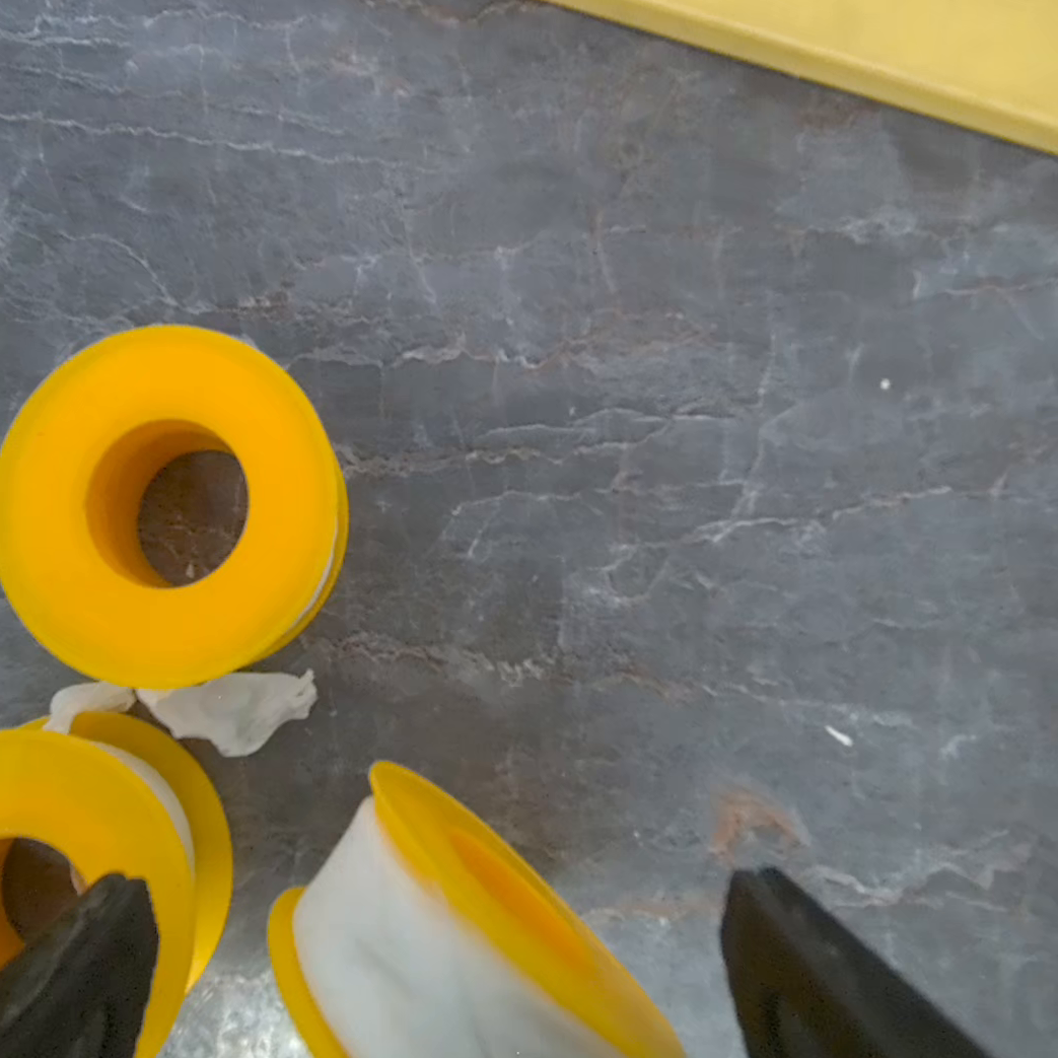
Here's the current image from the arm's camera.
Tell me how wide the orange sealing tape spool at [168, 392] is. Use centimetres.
5.8

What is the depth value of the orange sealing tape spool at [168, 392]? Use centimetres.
11.8

